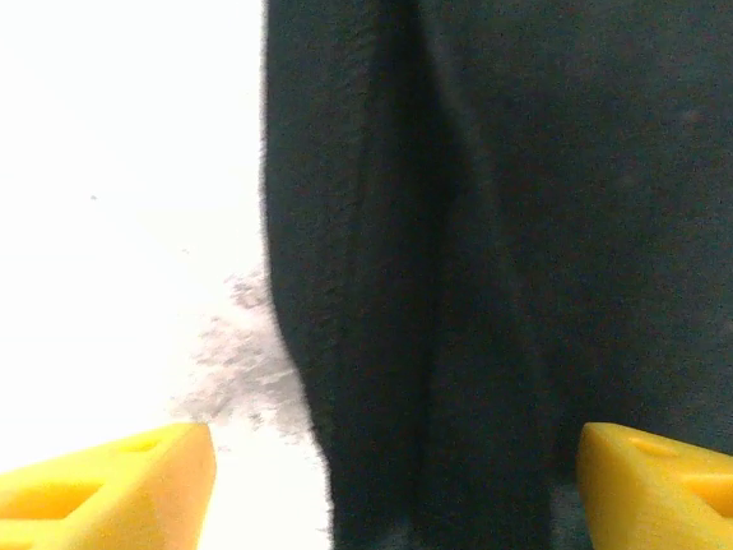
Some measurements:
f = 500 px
Measure pixel (x=402, y=92) to pixel (x=411, y=379), straight line. (in cm) Round it. Answer in a sentence.
The distance is about 5 cm.

Measure pixel (x=17, y=223) to pixel (x=547, y=60), straight line. (in cm) Round it. Answer in a sentence.
The distance is about 10 cm.

Measure pixel (x=124, y=295) to pixel (x=509, y=240), straight line. (in cm) Round it. Answer in a sentence.
The distance is about 8 cm.

How far off is pixel (x=17, y=223) from whoever took this picture in cm? Round it. Tell me briefly.
Roughly 10 cm from the viewpoint.

I'd like the distance from the camera to pixel (x=727, y=451). (in cm) Round it. Answer in a sentence.
The depth is 9 cm.

